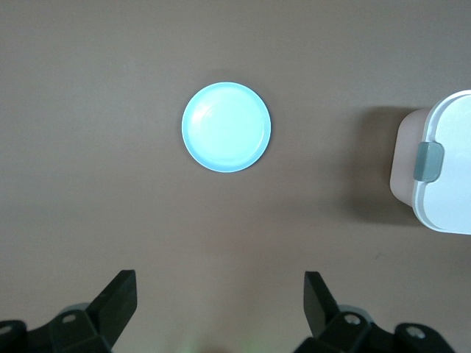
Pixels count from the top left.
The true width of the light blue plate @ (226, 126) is 0.187 meters.
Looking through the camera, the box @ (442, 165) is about 0.464 meters away.
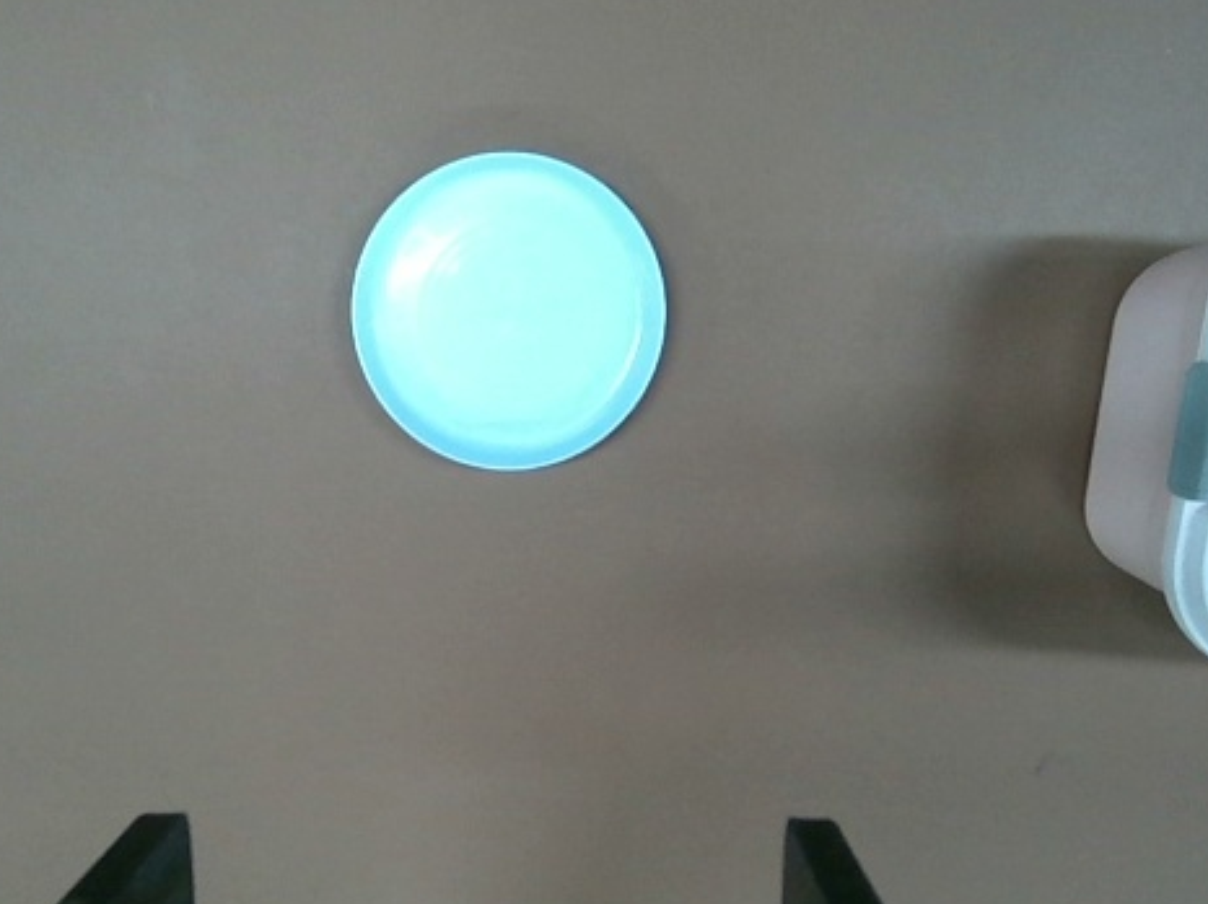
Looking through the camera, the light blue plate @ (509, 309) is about 0.606 meters away.
